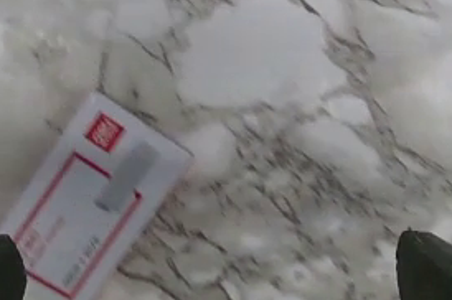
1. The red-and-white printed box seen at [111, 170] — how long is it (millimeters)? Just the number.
63
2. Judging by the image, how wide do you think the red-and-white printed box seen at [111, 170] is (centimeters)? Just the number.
4
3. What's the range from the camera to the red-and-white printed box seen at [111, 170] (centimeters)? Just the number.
21
